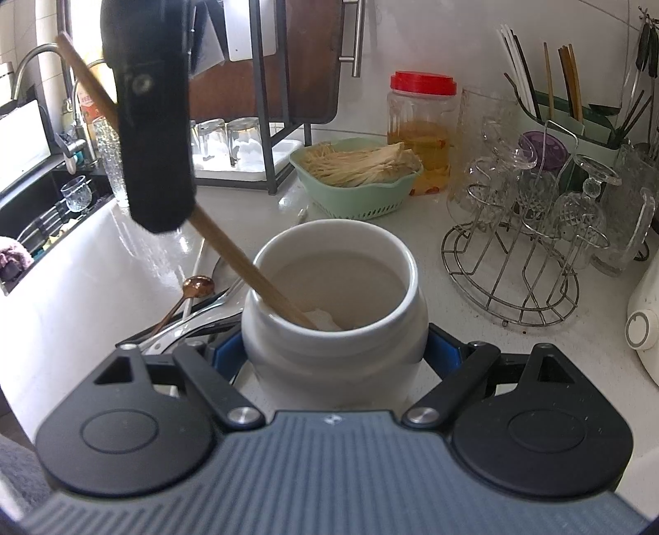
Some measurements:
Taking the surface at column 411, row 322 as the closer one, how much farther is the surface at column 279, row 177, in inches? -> Approximately 12.7 inches
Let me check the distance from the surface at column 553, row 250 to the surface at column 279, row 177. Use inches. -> Approximately 14.9 inches
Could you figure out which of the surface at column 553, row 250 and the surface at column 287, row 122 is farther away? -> The surface at column 287, row 122
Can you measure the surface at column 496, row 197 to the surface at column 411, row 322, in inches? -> Approximately 9.1 inches
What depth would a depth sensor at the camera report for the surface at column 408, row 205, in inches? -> Approximately 15.3 inches
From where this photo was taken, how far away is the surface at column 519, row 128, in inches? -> Approximately 12.0 inches
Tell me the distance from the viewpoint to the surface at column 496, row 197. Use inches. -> Approximately 10.6 inches
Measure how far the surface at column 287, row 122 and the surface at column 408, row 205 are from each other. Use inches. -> Approximately 8.5 inches
